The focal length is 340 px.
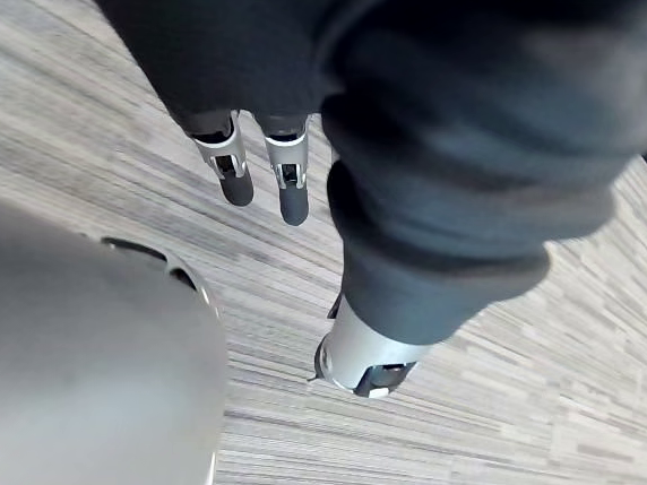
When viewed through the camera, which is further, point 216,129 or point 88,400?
point 216,129

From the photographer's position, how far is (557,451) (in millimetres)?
1061

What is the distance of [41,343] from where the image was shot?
10.0 centimetres

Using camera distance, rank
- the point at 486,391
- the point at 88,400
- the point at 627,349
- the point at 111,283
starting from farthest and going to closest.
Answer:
the point at 627,349, the point at 486,391, the point at 111,283, the point at 88,400

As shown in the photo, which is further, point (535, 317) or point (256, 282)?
point (535, 317)

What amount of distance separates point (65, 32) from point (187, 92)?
0.630m

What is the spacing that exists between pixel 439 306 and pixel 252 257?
1.861ft

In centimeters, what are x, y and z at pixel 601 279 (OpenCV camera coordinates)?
(106.2, 14.4, 128.1)

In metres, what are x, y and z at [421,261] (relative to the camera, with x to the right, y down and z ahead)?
(0.021, 0.004, 0.072)

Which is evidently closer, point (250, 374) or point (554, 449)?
point (250, 374)

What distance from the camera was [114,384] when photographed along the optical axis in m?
0.111

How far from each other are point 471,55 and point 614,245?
1.746 meters

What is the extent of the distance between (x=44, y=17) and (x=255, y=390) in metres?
0.662

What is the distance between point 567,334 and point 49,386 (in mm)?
1405

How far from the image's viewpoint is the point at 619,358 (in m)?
1.318

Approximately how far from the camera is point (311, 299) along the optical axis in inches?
27.02

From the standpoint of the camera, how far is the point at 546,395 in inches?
41.41

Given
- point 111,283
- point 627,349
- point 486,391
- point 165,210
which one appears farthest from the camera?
point 627,349

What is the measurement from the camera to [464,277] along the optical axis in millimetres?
77

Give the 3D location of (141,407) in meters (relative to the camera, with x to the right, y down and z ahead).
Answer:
(-0.062, 0.057, 0.117)

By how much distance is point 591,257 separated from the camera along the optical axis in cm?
125.1

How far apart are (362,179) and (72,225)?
0.582 meters

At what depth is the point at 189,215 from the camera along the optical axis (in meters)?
0.591
